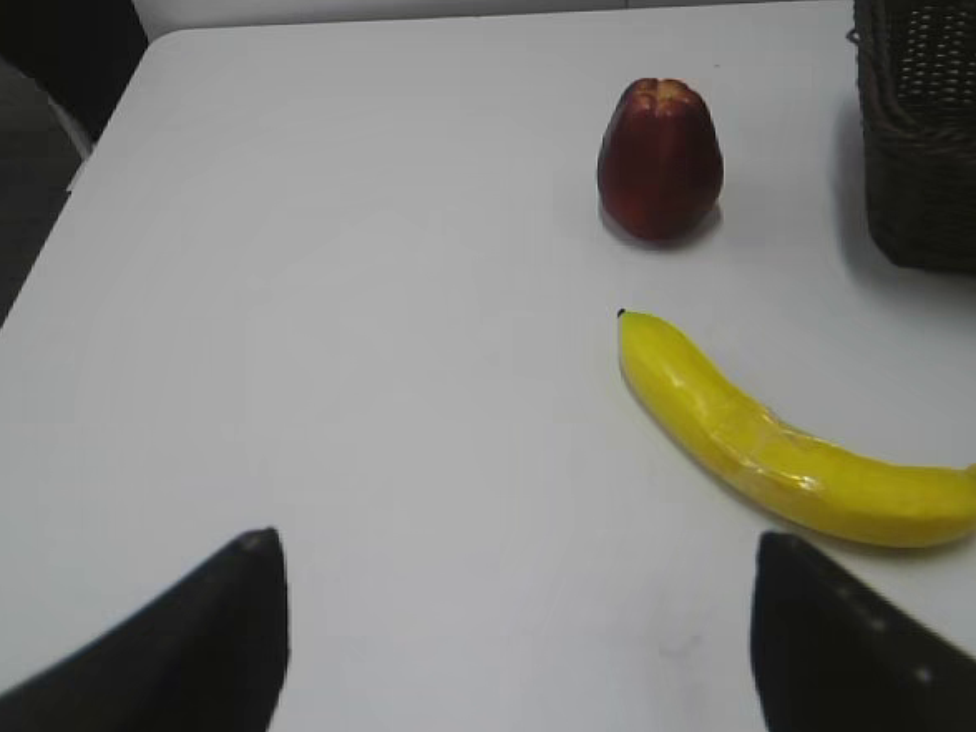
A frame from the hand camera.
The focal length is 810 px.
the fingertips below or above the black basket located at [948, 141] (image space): Below.
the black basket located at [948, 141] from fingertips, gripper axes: 21.1 cm right / 3.3 cm up / 30.8 cm forward.
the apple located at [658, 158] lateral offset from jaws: 8.4 cm right.
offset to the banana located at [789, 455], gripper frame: 12.5 cm right / 9.4 cm down / 22.6 cm forward.
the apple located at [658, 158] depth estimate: 46.0 cm.
